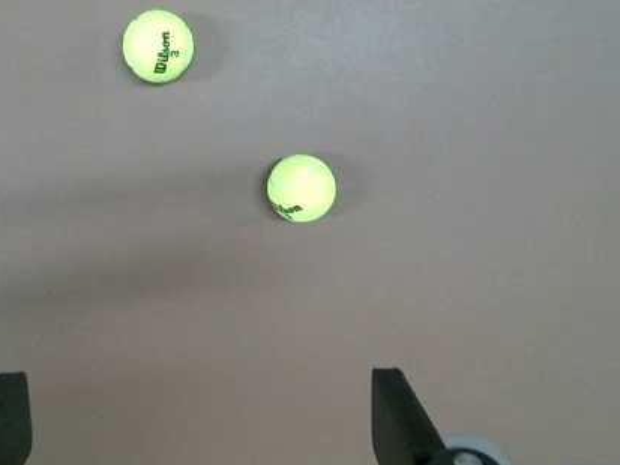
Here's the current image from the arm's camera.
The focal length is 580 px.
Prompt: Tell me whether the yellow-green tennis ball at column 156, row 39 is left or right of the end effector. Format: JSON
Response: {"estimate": "left"}

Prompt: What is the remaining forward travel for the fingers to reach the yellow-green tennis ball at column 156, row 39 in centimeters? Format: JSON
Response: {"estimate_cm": 40}

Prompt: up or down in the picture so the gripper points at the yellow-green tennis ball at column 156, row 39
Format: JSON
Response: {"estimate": "up"}

